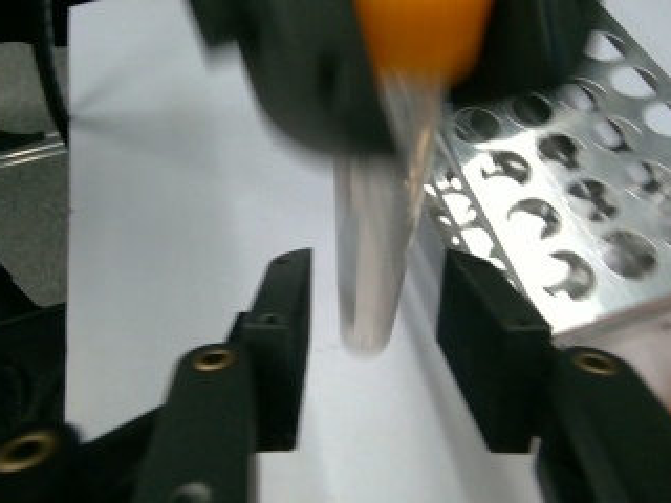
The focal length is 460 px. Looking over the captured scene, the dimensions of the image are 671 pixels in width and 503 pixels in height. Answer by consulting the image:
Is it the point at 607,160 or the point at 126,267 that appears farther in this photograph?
the point at 126,267

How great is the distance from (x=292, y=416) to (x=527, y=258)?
11.3 centimetres

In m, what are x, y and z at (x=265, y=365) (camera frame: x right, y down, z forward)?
(-0.011, 0.018, 0.073)

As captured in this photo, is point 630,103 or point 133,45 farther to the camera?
point 133,45

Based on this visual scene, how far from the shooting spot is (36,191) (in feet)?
3.68

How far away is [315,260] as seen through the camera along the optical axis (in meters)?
0.25

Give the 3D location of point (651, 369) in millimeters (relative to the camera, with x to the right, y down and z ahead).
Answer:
(143, 54, 207)

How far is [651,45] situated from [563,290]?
24.9cm

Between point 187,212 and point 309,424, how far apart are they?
0.14 m

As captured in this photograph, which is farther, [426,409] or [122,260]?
[122,260]

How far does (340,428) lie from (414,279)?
8.2cm

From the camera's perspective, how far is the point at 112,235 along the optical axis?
0.26 meters

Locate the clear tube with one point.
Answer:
(380, 223)

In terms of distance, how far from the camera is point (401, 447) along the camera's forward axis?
0.658 ft

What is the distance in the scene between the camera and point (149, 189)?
0.28 metres

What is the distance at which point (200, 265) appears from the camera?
0.25 meters

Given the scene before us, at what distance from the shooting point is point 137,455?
6.1 cm

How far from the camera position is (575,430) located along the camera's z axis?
2.24 inches
